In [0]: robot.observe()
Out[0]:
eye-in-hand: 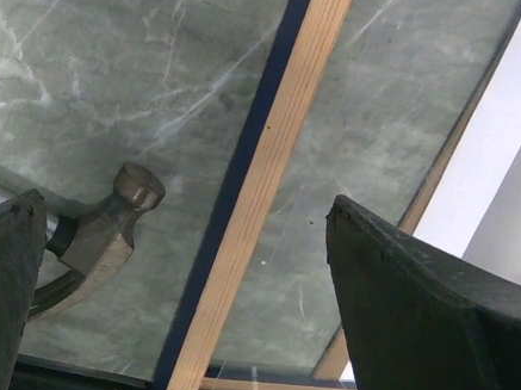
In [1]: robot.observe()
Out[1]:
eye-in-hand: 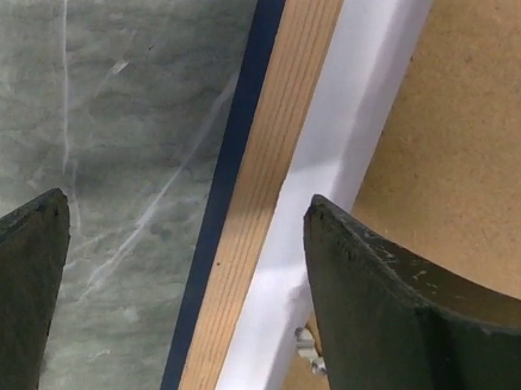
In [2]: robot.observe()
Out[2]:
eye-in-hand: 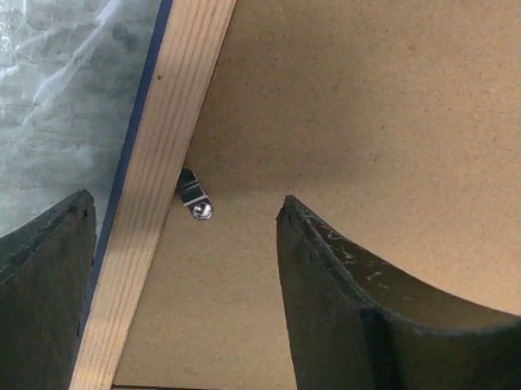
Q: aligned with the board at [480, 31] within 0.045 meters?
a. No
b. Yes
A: a. No
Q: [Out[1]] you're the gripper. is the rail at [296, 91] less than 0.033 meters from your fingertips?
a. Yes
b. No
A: b. No
